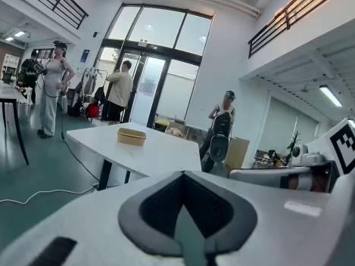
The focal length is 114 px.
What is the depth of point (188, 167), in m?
0.522
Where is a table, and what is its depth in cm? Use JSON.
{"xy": [161, 158], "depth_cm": 54.2}
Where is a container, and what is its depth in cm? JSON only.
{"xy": [132, 137], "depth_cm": 57.3}
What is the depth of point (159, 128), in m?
2.852
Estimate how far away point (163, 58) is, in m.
3.235
